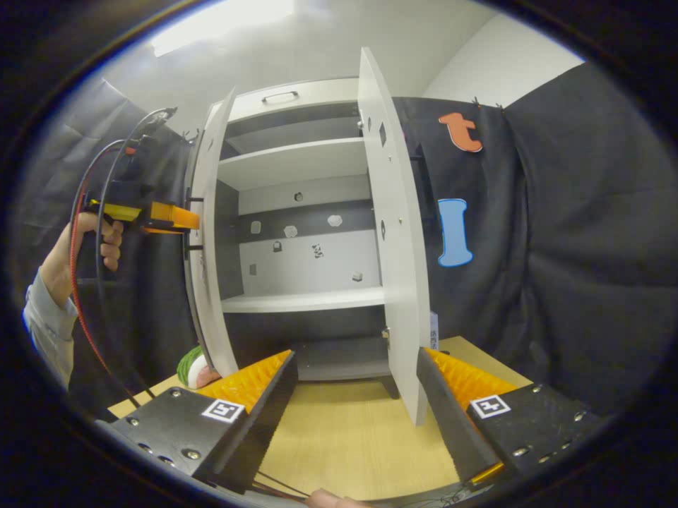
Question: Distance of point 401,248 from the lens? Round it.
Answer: around 28 cm

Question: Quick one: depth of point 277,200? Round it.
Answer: around 75 cm

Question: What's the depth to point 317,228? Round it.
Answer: around 75 cm

